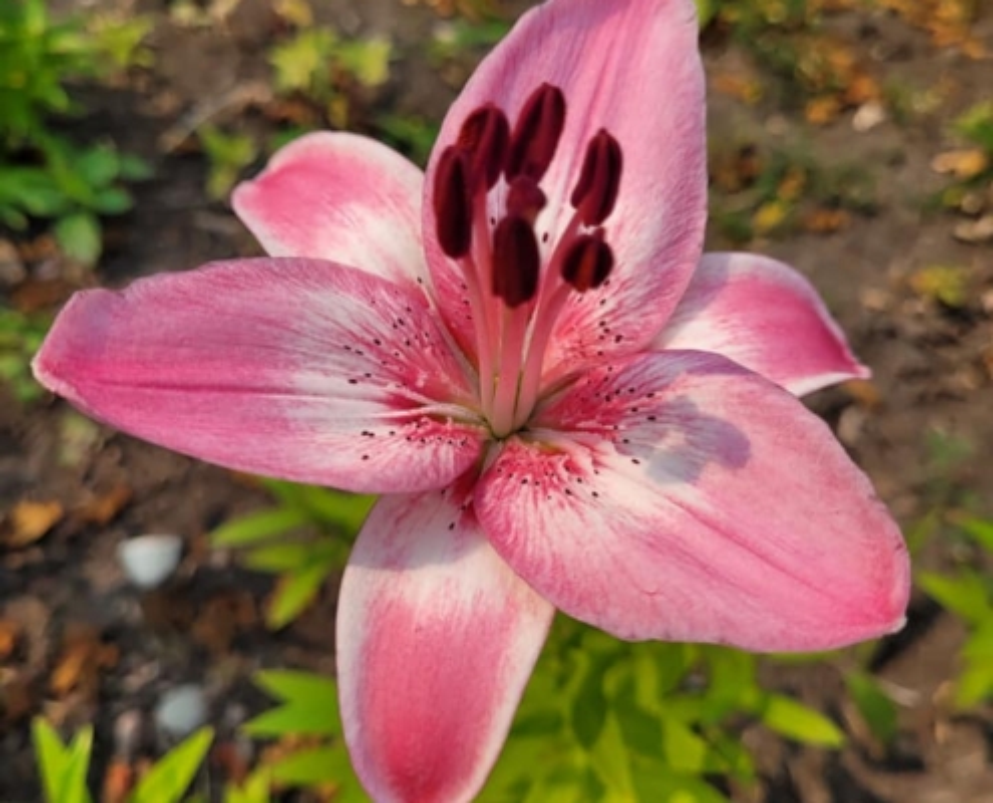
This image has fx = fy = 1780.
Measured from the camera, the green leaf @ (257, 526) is 0.454 metres away.
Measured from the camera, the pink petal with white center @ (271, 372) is 0.315 metres away.
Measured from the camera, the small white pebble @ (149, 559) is 0.559 metres away.
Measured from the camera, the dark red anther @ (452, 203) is 0.307 metres away.
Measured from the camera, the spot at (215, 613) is 0.550 metres away.
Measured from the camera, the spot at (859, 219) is 0.702 metres away.
